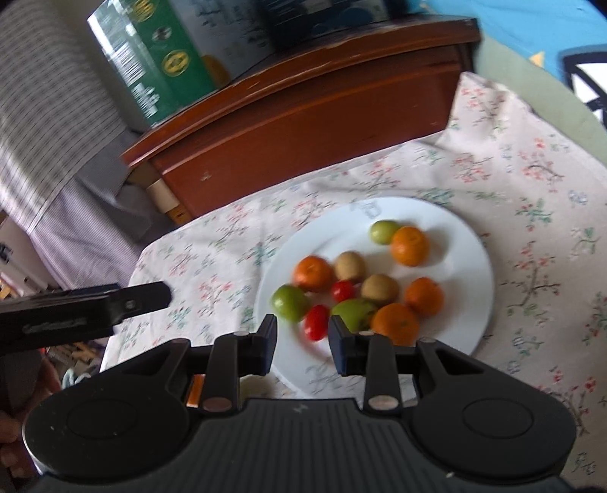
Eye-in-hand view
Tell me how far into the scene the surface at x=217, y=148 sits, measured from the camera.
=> roughly 337 millimeters
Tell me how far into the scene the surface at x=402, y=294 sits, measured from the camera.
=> roughly 212 millimeters
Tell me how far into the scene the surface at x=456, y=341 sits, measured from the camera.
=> roughly 165 millimeters
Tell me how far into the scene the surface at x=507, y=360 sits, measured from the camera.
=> roughly 144 millimeters
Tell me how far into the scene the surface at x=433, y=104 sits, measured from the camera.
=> roughly 283 millimeters
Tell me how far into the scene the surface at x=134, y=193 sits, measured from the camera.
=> roughly 519 millimeters
